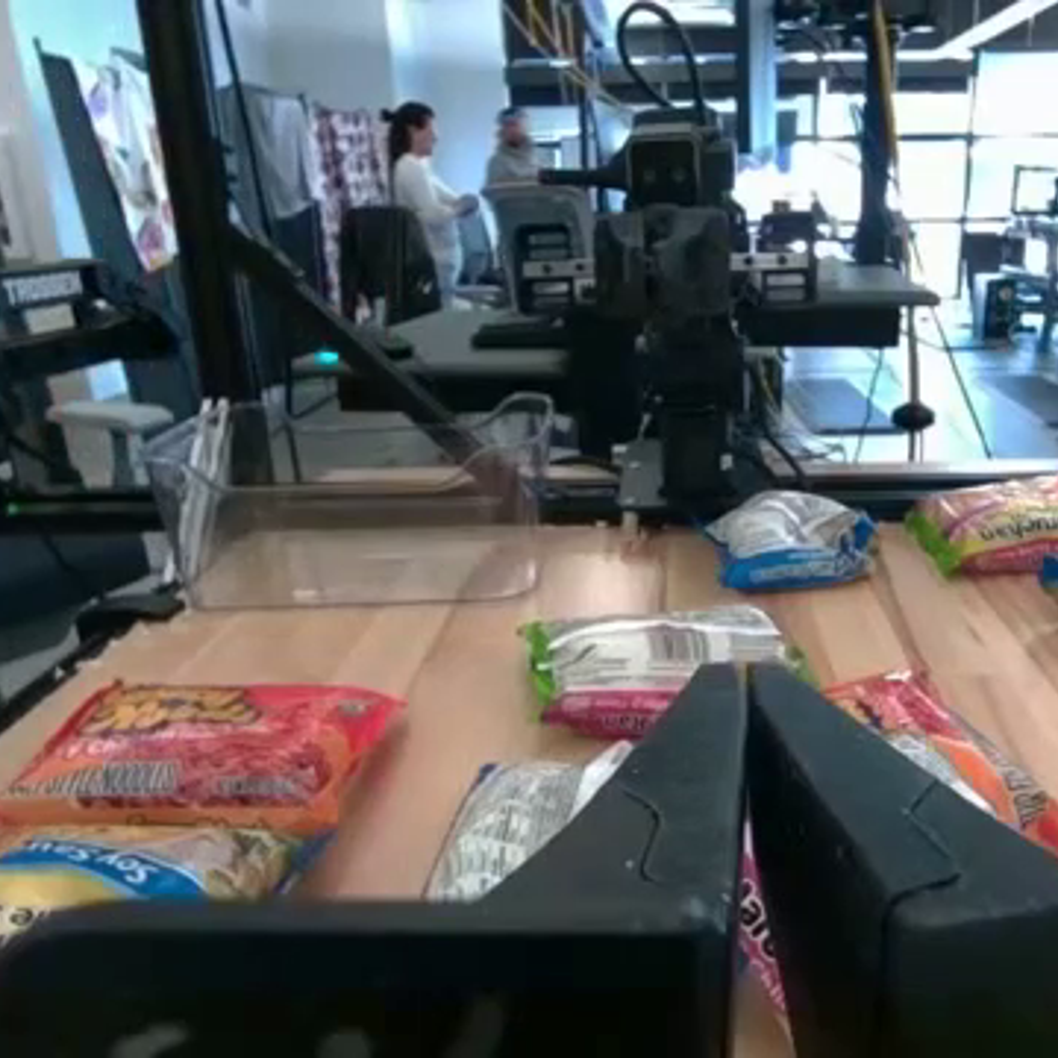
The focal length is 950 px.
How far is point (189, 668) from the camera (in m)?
0.539
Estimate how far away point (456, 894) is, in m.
0.334
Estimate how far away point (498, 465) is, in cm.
61.9
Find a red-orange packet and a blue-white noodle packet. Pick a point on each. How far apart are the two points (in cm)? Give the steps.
Red-orange packet: pixel (168, 753), depth ≈ 38.2 cm
Blue-white noodle packet: pixel (794, 539), depth ≈ 64.6 cm
Difference across the image ≈ 30.3 cm
Depth difference = 64.6 − 38.2 = 26.4 cm
Total distance = √(difference across the image² + depth difference²) = √(30.3² + 26.4²) = 40.2 cm
